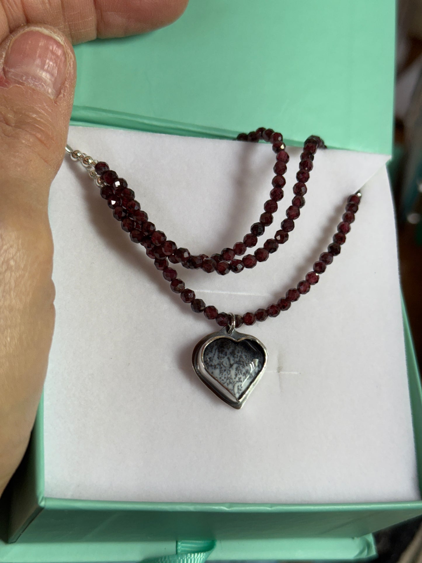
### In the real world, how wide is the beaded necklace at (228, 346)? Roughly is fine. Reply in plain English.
68 millimeters or so.

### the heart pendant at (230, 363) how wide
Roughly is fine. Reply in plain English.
I'd estimate 20 millimeters.

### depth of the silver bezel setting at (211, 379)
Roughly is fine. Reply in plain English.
The depth is 209 millimeters.

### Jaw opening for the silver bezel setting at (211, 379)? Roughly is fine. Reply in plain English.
Roughly 20 millimeters.

